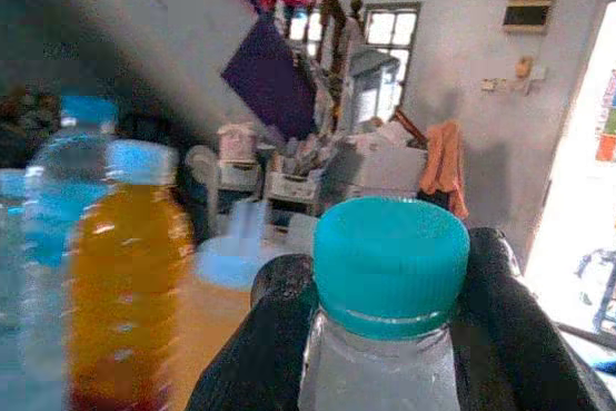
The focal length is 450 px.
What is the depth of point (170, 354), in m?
0.238
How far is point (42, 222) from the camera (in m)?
0.308
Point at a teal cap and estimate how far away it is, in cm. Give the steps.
Position in the image: (391, 256)
Opposite edges: (315, 268), (466, 268)
Size in the image = 466 - 315 = 151 px
Actual size ≈ 2.8 cm
Distance = focal length · actual size / size in the image = 450 · 2.8 / 151 = 8.3 cm
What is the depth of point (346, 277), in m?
0.080
